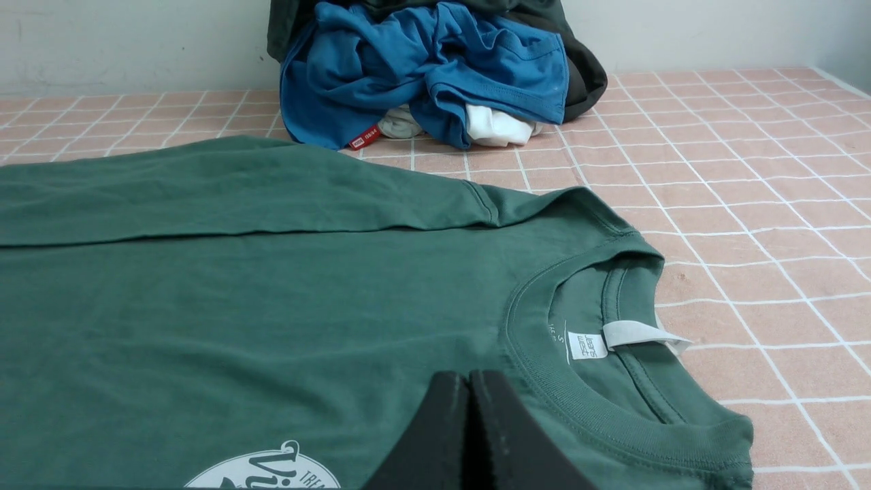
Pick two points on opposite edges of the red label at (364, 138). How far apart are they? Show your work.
Physical size ≈ 3.3 cm
Edges: (351, 148), (379, 129)
Apparent size = √((379 - 351)² + (148 - 129)²) = 34 px
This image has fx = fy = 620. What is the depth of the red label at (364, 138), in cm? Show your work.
Distance = focal length × physical size / apparent size = 620 × 3.3 / 34 = 60.2 cm
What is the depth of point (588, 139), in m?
0.587
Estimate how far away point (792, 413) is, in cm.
30.4
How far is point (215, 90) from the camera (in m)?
0.747
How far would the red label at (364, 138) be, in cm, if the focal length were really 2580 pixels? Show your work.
Distance = focal length × physical size / apparent size = 2580 × 3.3 / 34 = 250.4 cm
